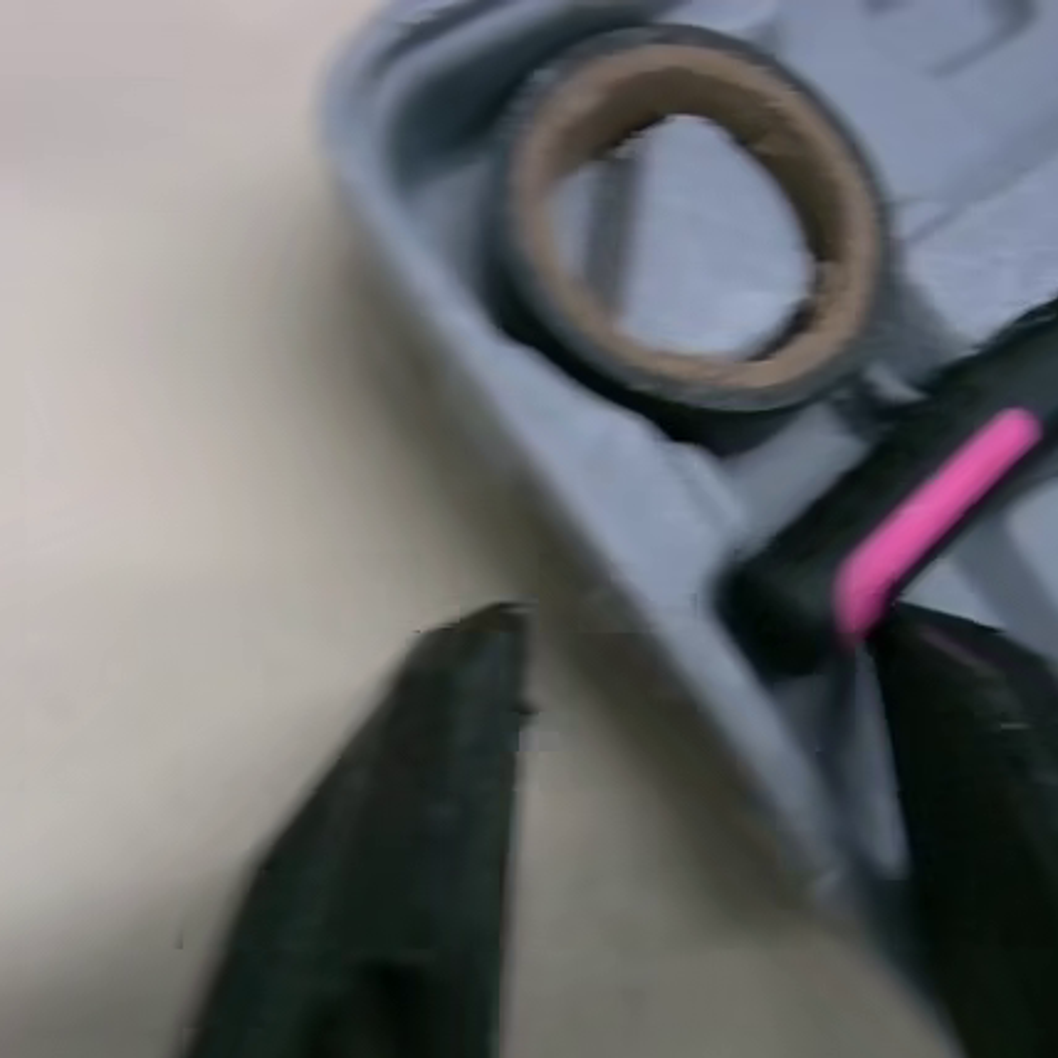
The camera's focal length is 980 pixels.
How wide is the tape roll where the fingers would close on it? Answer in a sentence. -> The real-world width of the tape roll is close to 4.2 cm.
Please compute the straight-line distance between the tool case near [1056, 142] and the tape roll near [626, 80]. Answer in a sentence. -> The tool case near [1056, 142] and the tape roll near [626, 80] sit about 5.5 cm from each other.
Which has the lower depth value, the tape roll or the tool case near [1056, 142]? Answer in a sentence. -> From the camera's viewpoint, the closer of the tape roll and the tool case near [1056, 142] is the tape roll.
